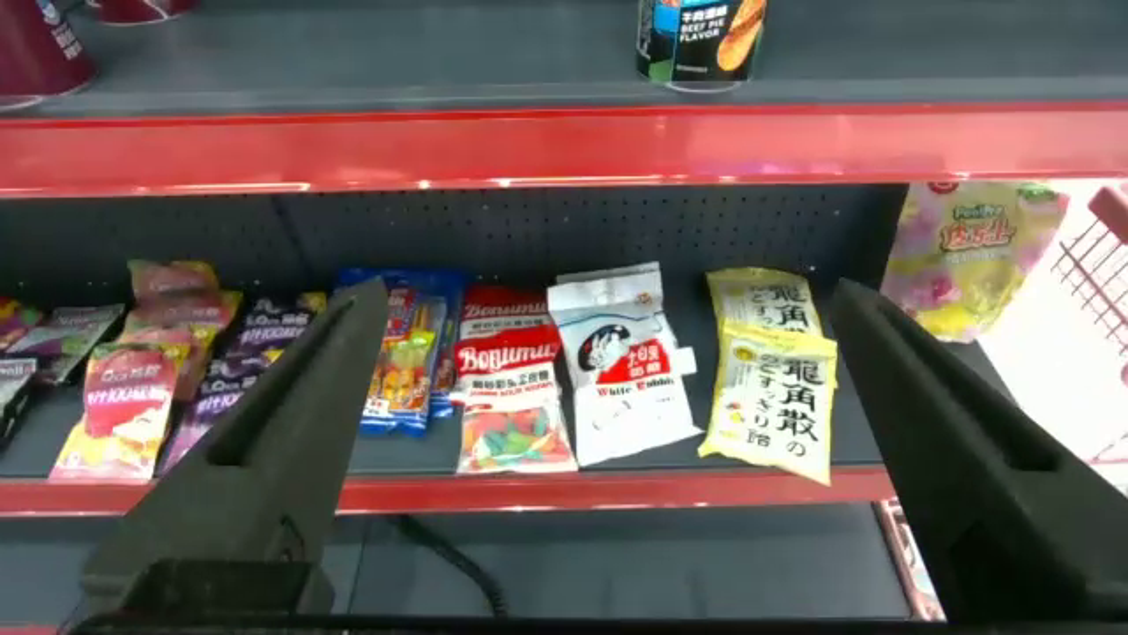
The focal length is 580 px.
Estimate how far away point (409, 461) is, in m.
0.622
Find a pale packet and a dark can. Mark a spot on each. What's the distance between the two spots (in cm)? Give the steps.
Pale packet: at (970, 247), depth: about 66.2 cm
Dark can: at (700, 41), depth: about 28.4 cm
Offset across the image: about 40.7 cm
Depth offset = 66.2 - 28.4 = 37.8 cm
Total distance = sqrt(offset across the image^2 + depth offset^2) = sqrt(40.7^2 + 37.8^2) = 55.5 cm
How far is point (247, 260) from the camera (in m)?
0.777
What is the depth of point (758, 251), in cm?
77.0
